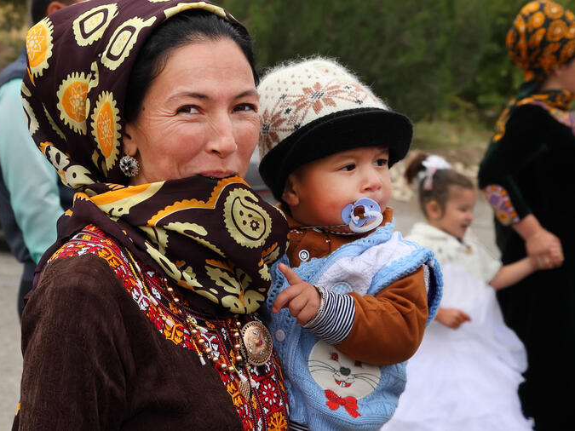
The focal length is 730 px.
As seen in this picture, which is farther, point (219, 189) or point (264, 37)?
point (264, 37)

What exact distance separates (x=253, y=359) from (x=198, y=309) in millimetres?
172

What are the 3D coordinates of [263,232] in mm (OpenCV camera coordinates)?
(-52, 36, 1605)

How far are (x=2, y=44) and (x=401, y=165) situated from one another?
38.9 ft

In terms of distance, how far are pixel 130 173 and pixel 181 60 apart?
27 centimetres

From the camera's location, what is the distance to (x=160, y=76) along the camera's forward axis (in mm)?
1513

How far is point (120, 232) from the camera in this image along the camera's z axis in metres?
1.45

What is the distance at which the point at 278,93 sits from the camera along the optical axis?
2.04m

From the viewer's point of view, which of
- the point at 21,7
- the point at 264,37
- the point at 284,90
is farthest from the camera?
the point at 21,7

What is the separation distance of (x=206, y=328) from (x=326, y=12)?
12.7 metres

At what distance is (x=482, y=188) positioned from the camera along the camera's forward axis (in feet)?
14.0

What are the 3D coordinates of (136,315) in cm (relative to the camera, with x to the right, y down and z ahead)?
(-28, 19, 139)

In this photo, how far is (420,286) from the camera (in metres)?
1.85

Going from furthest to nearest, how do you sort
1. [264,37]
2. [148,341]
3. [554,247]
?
1. [264,37]
2. [554,247]
3. [148,341]

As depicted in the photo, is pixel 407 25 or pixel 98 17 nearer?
pixel 98 17

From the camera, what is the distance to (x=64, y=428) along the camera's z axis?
1.25m

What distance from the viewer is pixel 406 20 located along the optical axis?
1439cm

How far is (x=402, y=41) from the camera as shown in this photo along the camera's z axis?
14.3m

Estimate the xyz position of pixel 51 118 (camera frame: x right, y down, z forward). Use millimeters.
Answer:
(-537, -220, 1667)

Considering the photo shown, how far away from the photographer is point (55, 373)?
126cm

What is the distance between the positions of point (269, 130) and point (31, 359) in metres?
0.99

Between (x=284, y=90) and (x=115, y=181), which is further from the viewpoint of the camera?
(x=284, y=90)

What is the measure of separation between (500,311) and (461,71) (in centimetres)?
1374
